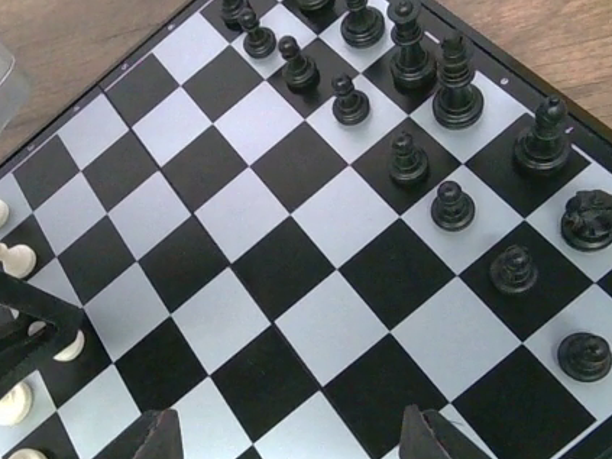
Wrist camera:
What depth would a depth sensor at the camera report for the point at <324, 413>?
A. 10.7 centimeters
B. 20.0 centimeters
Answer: B.
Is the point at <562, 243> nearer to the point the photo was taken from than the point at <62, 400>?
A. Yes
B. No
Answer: A.
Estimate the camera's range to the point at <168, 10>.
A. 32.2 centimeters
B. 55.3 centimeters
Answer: A.
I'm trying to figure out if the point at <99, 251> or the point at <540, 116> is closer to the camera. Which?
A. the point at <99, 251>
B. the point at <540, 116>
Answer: B.
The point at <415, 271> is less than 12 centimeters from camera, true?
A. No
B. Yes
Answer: A.
